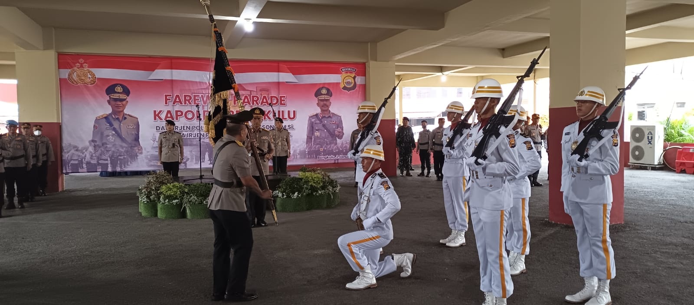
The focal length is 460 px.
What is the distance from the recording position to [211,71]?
1301cm

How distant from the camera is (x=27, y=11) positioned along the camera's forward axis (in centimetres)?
966

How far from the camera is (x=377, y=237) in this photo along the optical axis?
4191 millimetres

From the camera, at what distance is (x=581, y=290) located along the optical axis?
13.3 feet

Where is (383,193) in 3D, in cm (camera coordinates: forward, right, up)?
(407, 33, -37)

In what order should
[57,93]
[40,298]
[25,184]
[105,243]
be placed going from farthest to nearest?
[57,93] → [25,184] → [105,243] → [40,298]

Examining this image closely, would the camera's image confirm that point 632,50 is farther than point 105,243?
Yes

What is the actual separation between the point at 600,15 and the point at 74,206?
10.2 m

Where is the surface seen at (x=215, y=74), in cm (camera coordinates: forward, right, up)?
(625, -181, 106)

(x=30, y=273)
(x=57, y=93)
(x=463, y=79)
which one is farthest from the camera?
(x=463, y=79)

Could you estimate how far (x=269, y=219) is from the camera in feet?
25.6

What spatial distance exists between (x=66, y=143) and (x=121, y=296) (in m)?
9.46

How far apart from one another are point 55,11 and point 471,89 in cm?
2452

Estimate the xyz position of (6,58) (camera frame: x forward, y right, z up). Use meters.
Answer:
(14.80, -11.07, 3.05)

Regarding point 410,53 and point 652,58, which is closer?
point 410,53

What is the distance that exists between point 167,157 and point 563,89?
8296mm

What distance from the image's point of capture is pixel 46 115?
449 inches

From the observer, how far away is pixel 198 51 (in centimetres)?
1275

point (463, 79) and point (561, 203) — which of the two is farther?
point (463, 79)

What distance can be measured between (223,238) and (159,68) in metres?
10.1

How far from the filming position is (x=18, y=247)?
609 centimetres

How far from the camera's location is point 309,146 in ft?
47.4

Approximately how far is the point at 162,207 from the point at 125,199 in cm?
302
